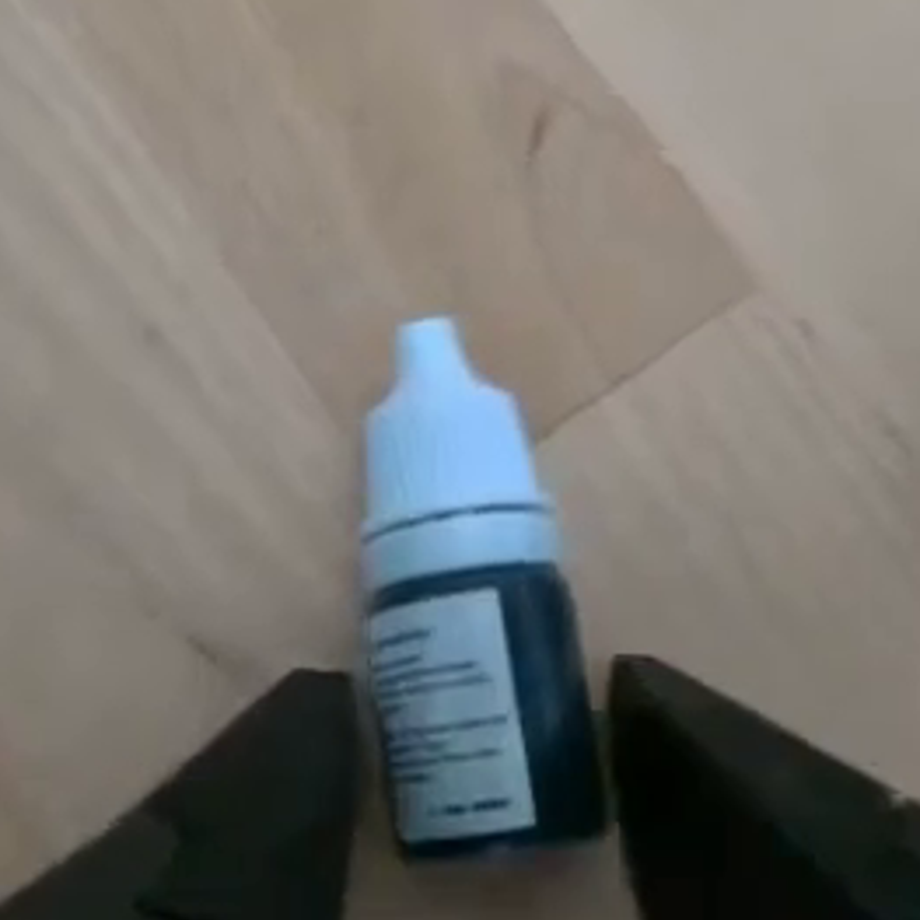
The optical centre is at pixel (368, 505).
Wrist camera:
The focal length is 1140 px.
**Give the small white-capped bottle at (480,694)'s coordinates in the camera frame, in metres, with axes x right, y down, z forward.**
0.008, 0.015, 0.092

